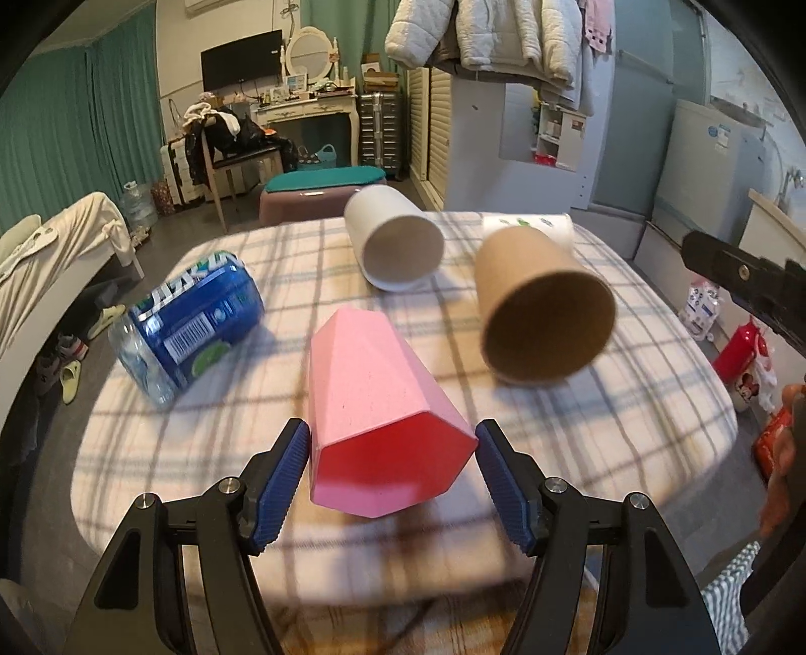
[request] Seen from the camera, which direction should I sweep my arm to get from the plain white cup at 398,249 over to the blue-labelled bottle at 194,317: right or left?
[reply] Left
[request] If each half of the frame held a separate inventory, which half's inventory, left or right, would contain the blue-labelled bottle at 194,317?
[reply] Left
